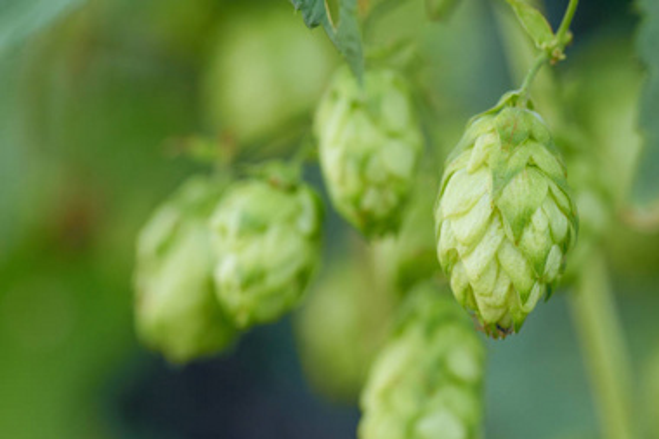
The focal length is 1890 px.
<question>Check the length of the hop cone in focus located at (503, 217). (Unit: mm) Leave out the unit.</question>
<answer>35</answer>
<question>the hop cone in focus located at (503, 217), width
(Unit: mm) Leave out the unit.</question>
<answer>21</answer>
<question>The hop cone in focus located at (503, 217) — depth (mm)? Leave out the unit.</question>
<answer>274</answer>
